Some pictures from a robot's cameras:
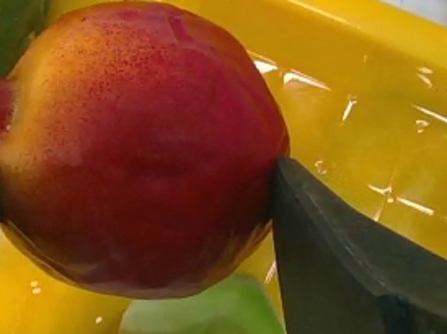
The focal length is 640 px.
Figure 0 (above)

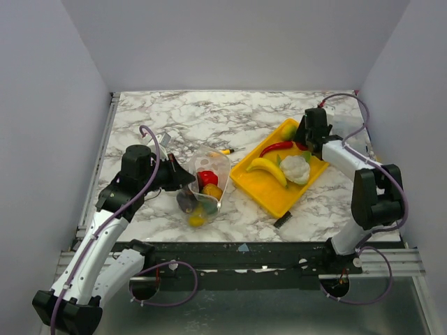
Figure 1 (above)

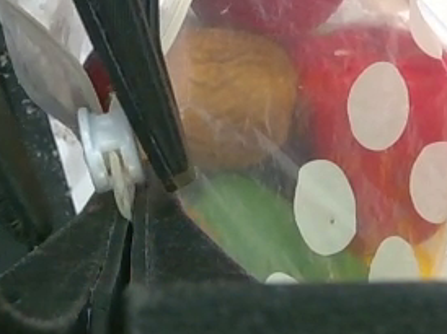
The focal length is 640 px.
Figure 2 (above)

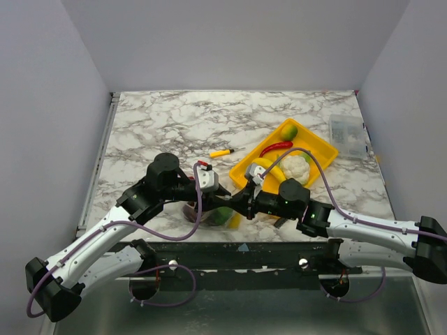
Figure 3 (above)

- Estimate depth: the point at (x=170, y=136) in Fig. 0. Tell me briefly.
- About 0.127 m.
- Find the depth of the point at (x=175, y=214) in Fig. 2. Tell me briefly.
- Estimated at 0.109 m.
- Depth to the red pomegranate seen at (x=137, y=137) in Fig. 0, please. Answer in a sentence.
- The red pomegranate seen at (x=137, y=137) in Fig. 0 sits about 0.125 m away.
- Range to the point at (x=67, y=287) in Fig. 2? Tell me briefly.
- About 0.079 m from the camera.
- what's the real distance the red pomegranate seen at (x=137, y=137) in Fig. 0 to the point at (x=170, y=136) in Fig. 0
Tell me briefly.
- 0.007 m
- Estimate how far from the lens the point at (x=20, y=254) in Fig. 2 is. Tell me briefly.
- About 0.371 m.
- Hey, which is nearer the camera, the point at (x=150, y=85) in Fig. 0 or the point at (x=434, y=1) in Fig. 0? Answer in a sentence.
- It's the point at (x=150, y=85) in Fig. 0.
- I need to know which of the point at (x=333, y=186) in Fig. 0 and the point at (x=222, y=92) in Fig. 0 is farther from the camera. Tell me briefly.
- Farther: the point at (x=333, y=186) in Fig. 0
